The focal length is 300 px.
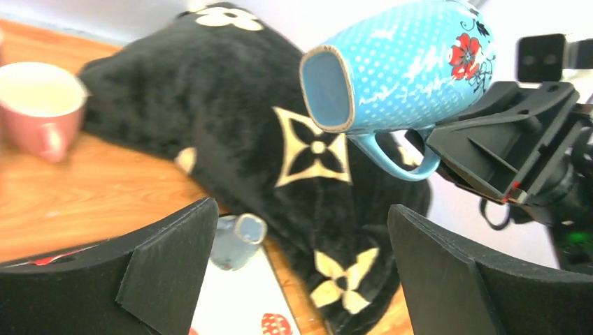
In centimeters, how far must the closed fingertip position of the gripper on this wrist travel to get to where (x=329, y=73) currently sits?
7.6

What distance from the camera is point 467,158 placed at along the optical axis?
223 mm

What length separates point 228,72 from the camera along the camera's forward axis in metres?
0.417

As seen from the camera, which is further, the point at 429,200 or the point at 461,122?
the point at 429,200

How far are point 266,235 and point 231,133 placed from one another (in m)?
0.175

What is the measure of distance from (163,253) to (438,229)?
92 mm

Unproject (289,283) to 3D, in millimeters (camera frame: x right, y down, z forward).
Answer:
(-21, 189, 506)

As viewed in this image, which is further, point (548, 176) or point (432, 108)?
point (548, 176)

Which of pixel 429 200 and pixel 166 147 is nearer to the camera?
pixel 166 147

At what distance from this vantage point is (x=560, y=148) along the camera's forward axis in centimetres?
22.6

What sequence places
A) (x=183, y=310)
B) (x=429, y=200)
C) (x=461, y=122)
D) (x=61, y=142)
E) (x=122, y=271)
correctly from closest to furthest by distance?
(x=122, y=271)
(x=183, y=310)
(x=461, y=122)
(x=61, y=142)
(x=429, y=200)

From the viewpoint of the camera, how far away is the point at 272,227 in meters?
0.468

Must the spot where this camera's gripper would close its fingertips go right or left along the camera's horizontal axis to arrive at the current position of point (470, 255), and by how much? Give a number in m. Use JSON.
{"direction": "right", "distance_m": 0.047}

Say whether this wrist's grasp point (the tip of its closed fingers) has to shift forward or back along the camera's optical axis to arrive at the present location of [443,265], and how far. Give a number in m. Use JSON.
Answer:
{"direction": "back", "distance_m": 0.060}

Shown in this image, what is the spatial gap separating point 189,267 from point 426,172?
0.553 ft

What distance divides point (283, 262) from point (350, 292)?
0.127m

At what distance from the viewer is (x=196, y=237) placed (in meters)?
0.123

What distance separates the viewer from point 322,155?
0.440m

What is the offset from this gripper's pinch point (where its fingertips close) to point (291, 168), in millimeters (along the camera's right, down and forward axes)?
(-13, -22, 281)

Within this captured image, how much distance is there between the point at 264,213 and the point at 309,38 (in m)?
0.504

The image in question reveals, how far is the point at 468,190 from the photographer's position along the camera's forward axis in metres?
0.258

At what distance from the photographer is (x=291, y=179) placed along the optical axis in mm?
433

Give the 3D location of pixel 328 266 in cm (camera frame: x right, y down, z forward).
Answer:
(4.1, 14.9, 46.8)

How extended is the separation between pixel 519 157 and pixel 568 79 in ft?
0.298

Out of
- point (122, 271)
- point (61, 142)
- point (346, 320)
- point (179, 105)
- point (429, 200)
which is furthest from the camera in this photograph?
point (429, 200)

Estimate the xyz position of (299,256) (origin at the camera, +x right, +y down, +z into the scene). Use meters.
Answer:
(-0.003, 0.136, 0.478)

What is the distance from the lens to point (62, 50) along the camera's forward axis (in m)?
0.506
